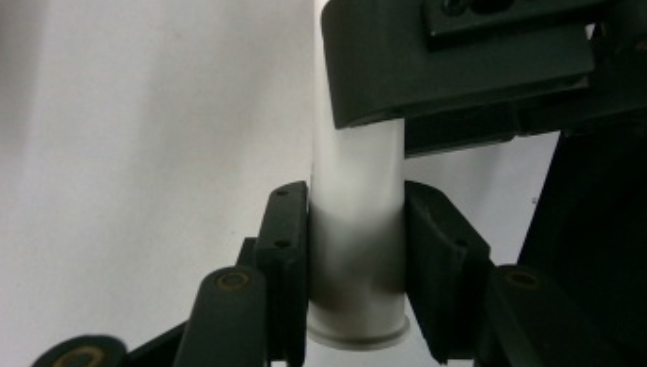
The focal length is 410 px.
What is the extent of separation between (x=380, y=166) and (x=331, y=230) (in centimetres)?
1.6

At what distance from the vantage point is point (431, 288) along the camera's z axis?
0.246 ft

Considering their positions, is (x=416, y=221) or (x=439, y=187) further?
(x=439, y=187)

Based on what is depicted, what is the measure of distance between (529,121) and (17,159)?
217 millimetres

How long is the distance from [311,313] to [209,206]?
0.125m

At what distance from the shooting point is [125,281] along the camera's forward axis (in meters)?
0.205

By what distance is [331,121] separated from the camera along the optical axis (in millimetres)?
82

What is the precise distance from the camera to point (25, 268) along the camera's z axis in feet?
0.658

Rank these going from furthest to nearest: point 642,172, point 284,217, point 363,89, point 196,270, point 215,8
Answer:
point 642,172 → point 196,270 → point 215,8 → point 284,217 → point 363,89

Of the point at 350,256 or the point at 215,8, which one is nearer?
the point at 350,256

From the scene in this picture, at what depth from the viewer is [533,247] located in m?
0.231

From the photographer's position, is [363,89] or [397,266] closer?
[363,89]

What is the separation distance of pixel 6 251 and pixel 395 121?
0.697ft

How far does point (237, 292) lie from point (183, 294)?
0.162 meters

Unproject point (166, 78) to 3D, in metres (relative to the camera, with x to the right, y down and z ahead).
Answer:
(-0.073, -0.049, 0.190)

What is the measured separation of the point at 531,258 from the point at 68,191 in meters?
0.247

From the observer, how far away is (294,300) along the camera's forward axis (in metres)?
0.071

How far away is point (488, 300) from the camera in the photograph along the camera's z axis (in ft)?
0.212

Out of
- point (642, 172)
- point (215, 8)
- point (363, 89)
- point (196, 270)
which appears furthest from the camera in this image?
point (642, 172)

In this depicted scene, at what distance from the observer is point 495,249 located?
21.4cm

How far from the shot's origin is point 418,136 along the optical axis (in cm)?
10.2

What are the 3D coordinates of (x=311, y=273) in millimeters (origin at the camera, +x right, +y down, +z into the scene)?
(-3, 20, 89)

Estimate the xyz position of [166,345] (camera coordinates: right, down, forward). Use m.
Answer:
(-0.024, 0.025, 0.063)
